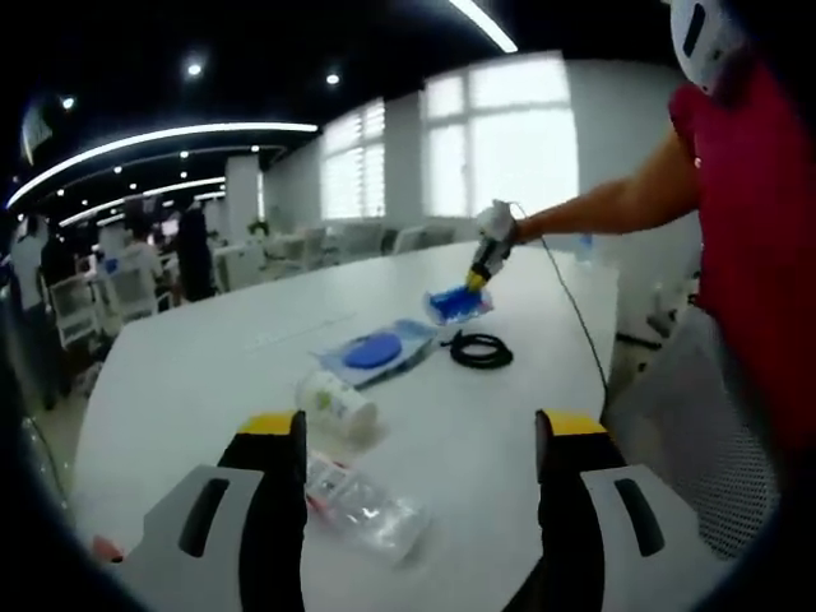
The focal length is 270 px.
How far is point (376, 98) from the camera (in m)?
3.01
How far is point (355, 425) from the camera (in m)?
0.27
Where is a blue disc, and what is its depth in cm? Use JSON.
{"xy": [375, 349], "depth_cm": 46.0}
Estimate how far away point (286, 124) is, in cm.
317.1
